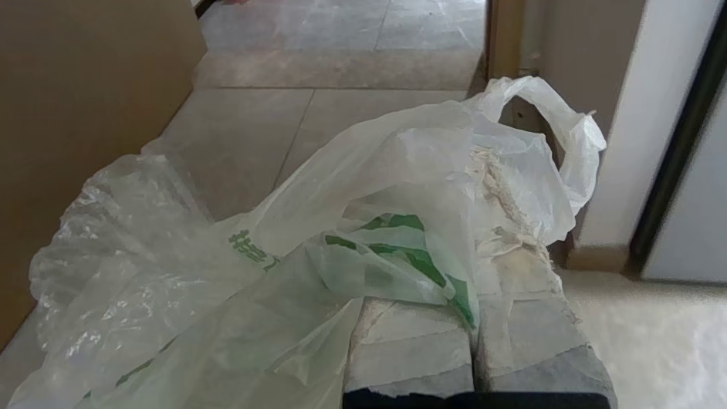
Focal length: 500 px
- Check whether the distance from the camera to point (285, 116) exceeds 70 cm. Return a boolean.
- true
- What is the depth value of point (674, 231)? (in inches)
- about 31.9 in
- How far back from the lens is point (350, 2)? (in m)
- about 2.003 m
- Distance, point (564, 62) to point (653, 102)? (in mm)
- about 396 mm
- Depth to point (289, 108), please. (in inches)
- about 59.1 in
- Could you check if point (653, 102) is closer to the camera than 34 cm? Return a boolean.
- false
